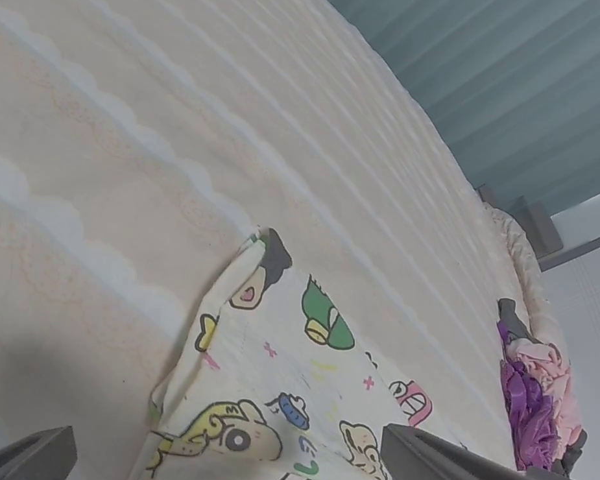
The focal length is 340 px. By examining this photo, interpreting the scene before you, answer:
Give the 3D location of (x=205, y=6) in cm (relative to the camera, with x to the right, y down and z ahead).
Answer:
(-8.5, -24.3, 30.1)

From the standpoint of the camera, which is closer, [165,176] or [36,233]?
[36,233]

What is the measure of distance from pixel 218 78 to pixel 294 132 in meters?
0.082

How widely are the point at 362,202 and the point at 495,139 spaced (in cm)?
145.2

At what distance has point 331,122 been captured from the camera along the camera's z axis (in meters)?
0.383

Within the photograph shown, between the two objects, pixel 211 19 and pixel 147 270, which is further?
pixel 211 19

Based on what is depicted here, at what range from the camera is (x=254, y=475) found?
0.380ft

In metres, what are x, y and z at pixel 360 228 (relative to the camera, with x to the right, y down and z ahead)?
(0.054, -0.011, 0.307)

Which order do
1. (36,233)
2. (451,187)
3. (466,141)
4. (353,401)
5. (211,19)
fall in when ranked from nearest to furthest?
(36,233), (353,401), (211,19), (451,187), (466,141)

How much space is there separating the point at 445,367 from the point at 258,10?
49.3 centimetres

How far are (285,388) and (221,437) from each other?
1.63 inches

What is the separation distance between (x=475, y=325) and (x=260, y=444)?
480 millimetres

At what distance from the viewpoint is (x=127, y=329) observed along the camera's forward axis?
113mm

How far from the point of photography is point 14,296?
8.6 cm

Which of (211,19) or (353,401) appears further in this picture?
(211,19)

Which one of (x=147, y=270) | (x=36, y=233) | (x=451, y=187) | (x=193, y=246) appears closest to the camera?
(x=36, y=233)

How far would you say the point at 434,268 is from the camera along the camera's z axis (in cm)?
43.3

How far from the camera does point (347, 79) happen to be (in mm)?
548

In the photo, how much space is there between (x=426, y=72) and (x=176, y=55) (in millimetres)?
1383

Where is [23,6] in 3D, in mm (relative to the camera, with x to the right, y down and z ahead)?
(-154, -147, 134)

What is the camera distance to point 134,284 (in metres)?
0.124

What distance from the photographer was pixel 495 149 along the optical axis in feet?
4.849

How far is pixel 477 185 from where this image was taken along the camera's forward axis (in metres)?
1.727
